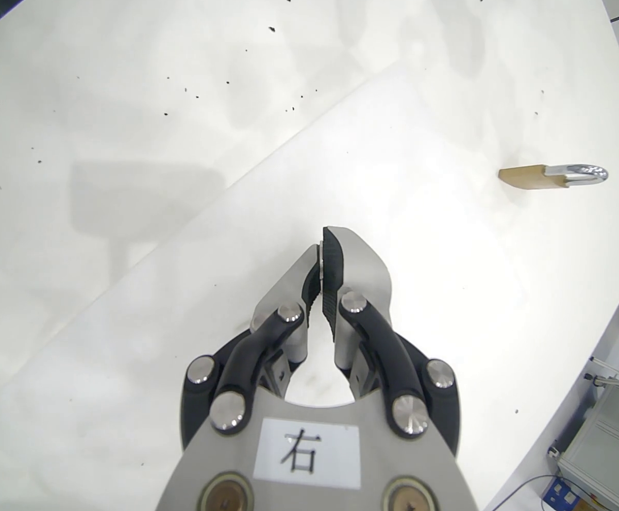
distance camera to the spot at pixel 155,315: 130 mm.
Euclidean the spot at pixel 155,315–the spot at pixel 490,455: 361 mm.
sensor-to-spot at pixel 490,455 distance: 254 mm.
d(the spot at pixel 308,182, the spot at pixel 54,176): 132 mm.
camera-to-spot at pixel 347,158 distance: 151 mm.
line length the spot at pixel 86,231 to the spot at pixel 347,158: 150 mm.
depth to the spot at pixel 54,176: 110 mm.
